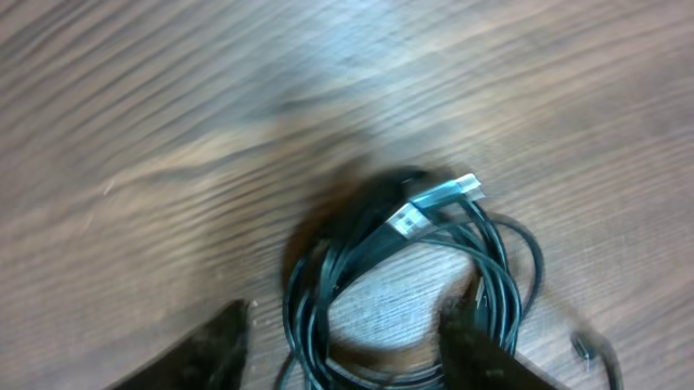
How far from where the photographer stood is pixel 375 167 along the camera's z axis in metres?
0.168

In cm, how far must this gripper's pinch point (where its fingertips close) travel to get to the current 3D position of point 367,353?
10.8

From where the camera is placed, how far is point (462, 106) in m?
0.164

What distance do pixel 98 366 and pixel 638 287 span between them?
0.959 ft

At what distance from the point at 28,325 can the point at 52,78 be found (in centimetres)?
12.5

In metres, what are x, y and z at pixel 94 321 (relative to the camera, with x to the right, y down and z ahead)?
(-0.130, 0.064, 0.179)

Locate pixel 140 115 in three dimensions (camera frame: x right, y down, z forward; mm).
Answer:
(-94, -36, 158)

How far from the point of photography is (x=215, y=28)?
15.2cm

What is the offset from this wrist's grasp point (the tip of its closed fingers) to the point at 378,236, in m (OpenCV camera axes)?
(0.014, -0.016, 0.057)

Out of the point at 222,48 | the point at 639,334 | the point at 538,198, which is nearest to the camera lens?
the point at 222,48

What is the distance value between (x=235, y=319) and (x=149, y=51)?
0.131 meters

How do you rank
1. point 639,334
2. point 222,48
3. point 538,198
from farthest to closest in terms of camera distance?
point 639,334, point 538,198, point 222,48

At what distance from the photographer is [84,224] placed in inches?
6.60

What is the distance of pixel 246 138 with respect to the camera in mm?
163

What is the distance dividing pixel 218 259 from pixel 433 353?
0.125 m

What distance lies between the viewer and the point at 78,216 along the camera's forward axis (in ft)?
0.547

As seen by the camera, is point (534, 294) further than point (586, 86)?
Yes

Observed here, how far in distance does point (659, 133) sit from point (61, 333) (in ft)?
1.041

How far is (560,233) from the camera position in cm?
18.0

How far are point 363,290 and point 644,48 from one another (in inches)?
6.94

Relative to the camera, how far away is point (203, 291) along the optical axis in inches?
7.00

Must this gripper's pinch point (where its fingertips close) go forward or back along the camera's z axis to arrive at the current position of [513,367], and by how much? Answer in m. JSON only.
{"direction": "back", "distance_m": 0.034}

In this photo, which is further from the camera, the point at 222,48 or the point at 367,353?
the point at 367,353

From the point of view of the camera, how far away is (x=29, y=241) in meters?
0.168

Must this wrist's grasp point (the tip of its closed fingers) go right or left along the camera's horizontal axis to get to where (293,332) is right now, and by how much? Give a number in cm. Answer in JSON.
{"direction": "left", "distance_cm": 2.7}

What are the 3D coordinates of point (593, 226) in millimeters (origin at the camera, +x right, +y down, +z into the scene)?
(126, 16, 180)

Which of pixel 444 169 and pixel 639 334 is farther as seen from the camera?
pixel 639 334
